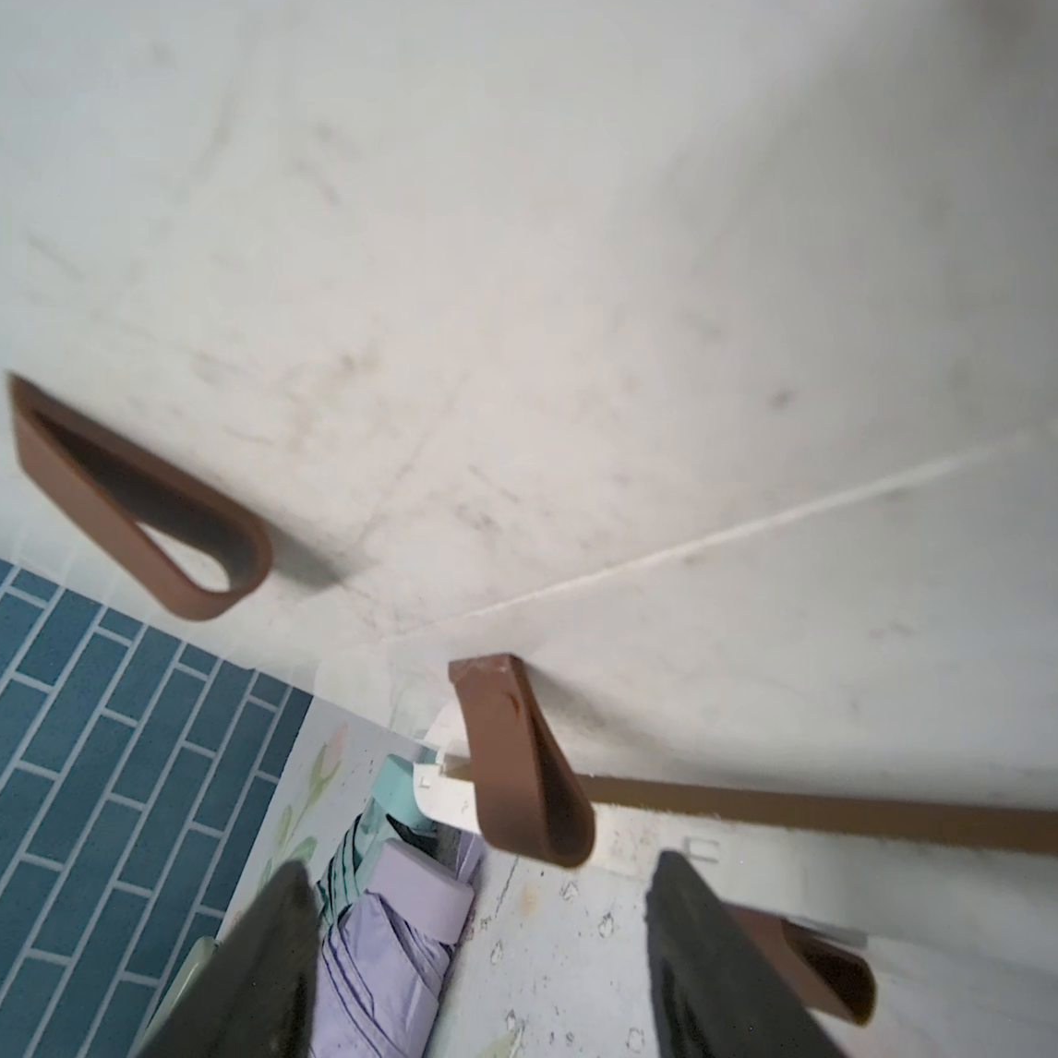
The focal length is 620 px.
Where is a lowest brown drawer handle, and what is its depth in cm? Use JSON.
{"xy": [107, 483], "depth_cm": 7.7}
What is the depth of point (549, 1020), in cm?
23.0
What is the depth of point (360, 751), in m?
0.482
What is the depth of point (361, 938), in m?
0.287
